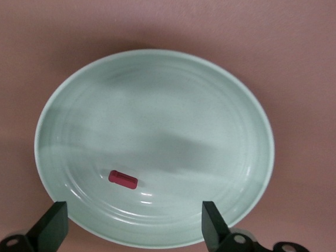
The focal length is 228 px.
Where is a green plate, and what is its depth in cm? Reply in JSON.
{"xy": [207, 94], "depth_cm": 18.4}
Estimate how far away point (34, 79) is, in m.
0.189
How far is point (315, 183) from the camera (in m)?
0.223
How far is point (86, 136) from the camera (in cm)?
20.6
